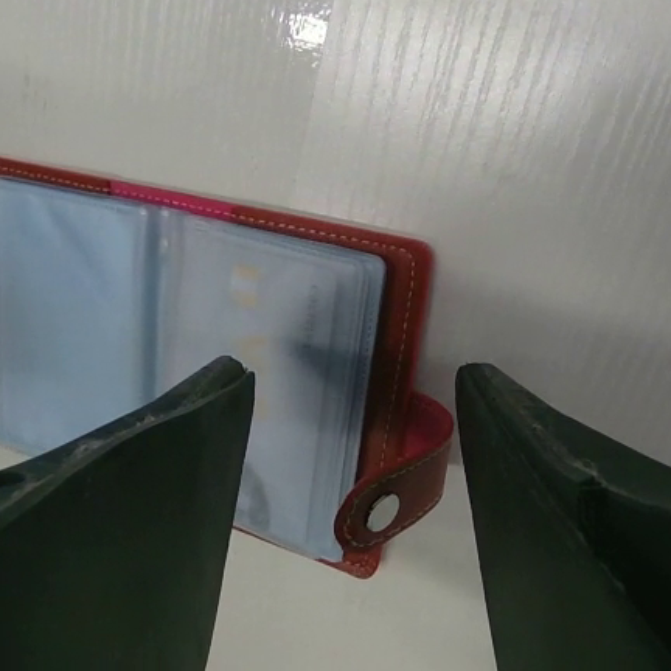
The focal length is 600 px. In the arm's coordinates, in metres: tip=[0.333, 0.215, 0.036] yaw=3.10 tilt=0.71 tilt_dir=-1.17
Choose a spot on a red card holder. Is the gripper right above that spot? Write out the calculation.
Red card holder: pixel (406, 426)
Where the gripper would land: (383, 359)
Offset right in the picture: about 0.007 m
Offset up in the picture: about -0.019 m
Picture right, in the arm's axes = (cos(yaw), sin(yaw)) = (cos(3.10), sin(3.10)) = (-0.999, 0.042)
Picture up, in the arm's axes = (-sin(yaw), cos(yaw)) = (-0.042, -0.999)
Move = offset right * picture right + offset up * picture up = 0.007 * (-0.999, 0.042) + (-0.019) * (-0.042, -0.999) = (-0.006, 0.019) m
Target = tip + move = (0.333, 0.215) + (-0.006, 0.019) = (0.327, 0.234) m
Distance to move = sqrt((-0.006)^2 + 0.019^2) = 0.01992 m
Lined up (within 0.02 m)? 0.01992 < 0.02, so yes
